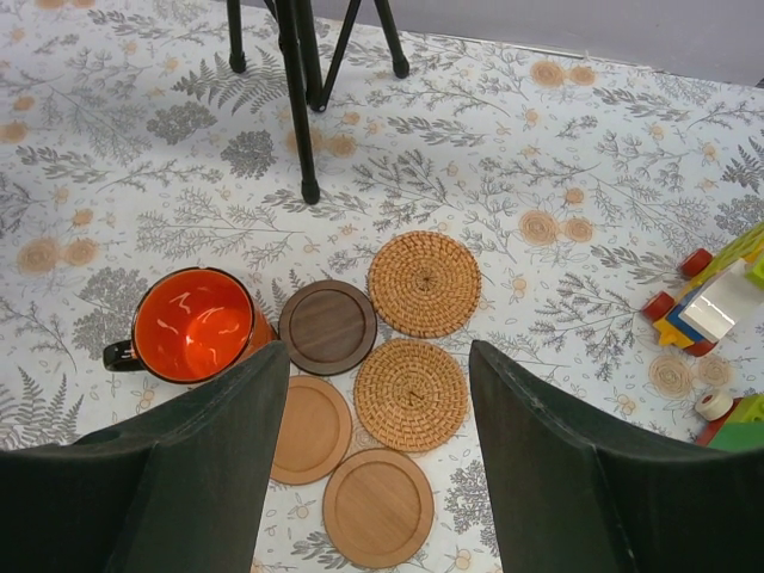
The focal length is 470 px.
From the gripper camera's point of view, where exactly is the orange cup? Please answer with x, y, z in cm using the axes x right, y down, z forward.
(-16.0, 2.7, 40.4)
